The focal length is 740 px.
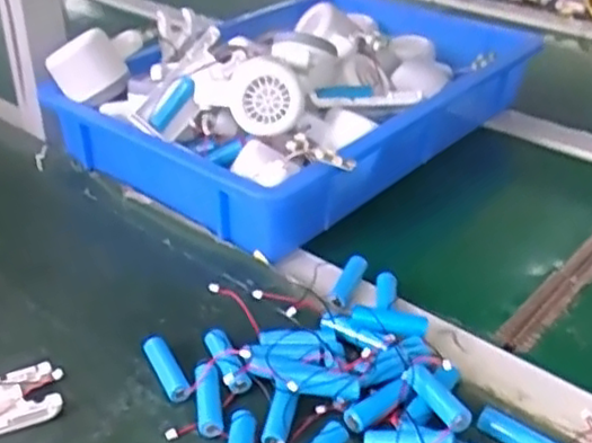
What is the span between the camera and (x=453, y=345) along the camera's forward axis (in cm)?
49.0

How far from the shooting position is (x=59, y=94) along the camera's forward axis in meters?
0.624

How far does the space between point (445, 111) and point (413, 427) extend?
323 millimetres

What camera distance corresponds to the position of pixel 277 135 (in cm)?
58.1

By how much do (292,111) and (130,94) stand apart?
0.143 meters

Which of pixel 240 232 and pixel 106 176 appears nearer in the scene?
pixel 240 232

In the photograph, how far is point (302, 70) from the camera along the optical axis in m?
0.633

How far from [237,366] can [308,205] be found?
0.490 feet

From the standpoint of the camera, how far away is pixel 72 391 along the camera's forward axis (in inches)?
17.58

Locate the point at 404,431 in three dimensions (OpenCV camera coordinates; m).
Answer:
(0.060, 0.116, 0.406)

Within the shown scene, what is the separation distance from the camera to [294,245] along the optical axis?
1.851 feet

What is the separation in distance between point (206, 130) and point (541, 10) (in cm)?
69.9

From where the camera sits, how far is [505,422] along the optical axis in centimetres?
43.3

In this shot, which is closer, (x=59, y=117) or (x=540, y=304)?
(x=540, y=304)

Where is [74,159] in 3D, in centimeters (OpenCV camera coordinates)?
(-20.1, -5.6, 66.5)

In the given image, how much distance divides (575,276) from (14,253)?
0.425m

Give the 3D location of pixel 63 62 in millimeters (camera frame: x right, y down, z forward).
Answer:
(-192, -131, 607)

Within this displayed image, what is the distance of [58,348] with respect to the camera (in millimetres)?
482

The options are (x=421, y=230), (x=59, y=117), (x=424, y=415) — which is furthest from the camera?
(x=421, y=230)

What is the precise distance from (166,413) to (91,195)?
25.6 cm

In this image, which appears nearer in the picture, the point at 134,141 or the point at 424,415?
the point at 424,415

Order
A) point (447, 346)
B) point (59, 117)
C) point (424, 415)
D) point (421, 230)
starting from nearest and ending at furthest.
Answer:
1. point (424, 415)
2. point (447, 346)
3. point (59, 117)
4. point (421, 230)

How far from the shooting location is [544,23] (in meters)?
1.075
